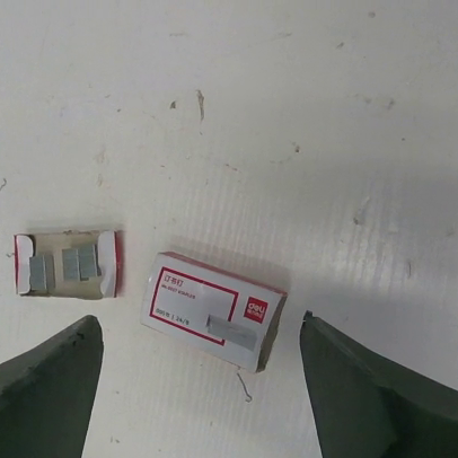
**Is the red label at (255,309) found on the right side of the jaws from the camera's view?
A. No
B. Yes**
B

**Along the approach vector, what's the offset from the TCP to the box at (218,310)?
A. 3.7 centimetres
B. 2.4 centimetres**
A

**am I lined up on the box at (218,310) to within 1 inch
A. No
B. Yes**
A

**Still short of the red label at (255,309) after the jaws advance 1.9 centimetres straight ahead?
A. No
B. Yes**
B

